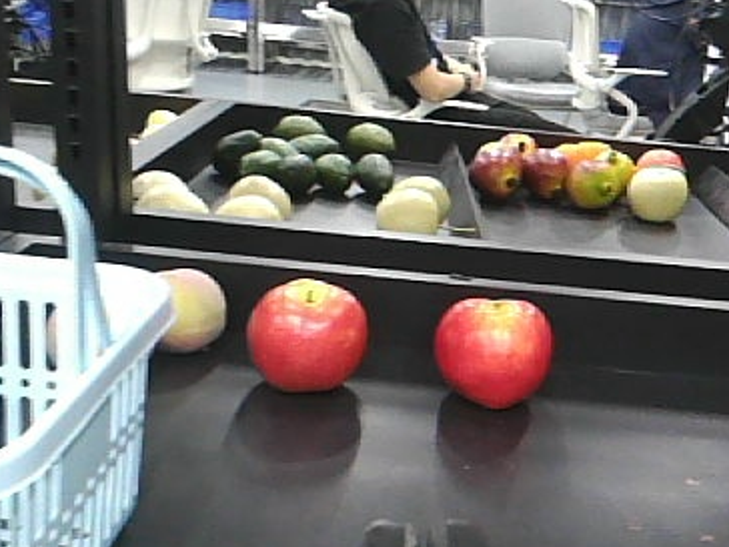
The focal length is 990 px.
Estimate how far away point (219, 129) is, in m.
1.571
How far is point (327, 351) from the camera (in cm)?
79.5
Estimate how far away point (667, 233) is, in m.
1.420
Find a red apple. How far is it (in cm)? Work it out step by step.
Pixel: (309, 325)
Edges: (247, 335), (367, 335)
Size in pixels = 367 - 247 = 120 px
True size ≈ 9.8 cm
Depth = focal length · true size / size in pixels = 990 · 9.8 / 120 = 80.8 cm
